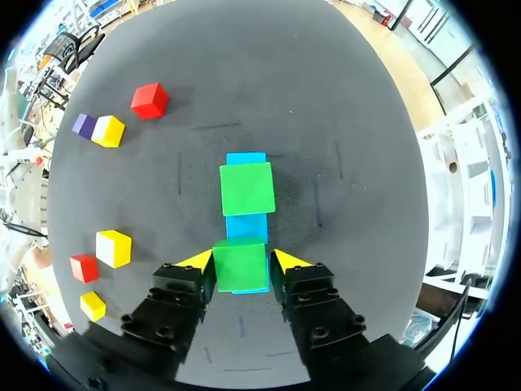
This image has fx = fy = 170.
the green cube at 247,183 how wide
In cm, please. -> roughly 2.9 centimeters
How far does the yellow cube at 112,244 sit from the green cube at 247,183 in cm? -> Looks like 14.1 centimeters.
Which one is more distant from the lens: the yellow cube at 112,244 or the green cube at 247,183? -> The yellow cube, I'd say.
